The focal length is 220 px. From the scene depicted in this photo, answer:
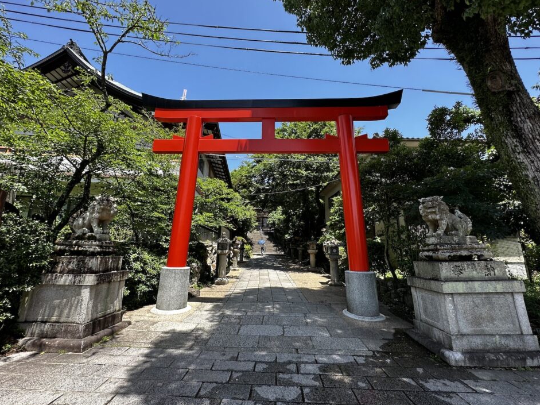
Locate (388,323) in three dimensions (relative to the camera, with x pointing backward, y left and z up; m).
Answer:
(-4.52, -2.34, -2.38)

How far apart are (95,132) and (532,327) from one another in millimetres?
8323

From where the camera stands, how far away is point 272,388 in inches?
94.3

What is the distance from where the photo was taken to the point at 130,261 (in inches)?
215

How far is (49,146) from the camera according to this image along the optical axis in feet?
14.6

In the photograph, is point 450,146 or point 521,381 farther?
point 450,146

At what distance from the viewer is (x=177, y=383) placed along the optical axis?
245cm

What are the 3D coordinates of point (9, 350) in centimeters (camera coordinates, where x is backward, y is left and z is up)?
(-309, 366, -207)

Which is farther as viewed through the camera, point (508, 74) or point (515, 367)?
point (508, 74)

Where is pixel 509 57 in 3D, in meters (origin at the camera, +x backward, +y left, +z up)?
(-4.28, -4.47, 2.72)

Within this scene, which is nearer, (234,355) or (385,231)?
(234,355)

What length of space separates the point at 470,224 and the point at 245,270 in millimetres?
11387

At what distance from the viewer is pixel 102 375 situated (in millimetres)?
2572

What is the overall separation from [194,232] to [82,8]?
6666 millimetres

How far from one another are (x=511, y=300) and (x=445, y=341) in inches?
43.1

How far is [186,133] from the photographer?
580 cm

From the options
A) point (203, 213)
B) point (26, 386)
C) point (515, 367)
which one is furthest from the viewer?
point (203, 213)

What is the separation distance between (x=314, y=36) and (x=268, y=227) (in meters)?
34.3

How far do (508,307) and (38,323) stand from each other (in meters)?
6.83

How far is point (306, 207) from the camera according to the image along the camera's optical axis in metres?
16.4

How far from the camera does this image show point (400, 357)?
10.5 ft

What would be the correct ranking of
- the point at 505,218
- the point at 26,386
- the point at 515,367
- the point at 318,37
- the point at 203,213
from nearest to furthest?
the point at 26,386
the point at 515,367
the point at 505,218
the point at 318,37
the point at 203,213

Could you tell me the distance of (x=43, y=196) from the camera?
15.4ft
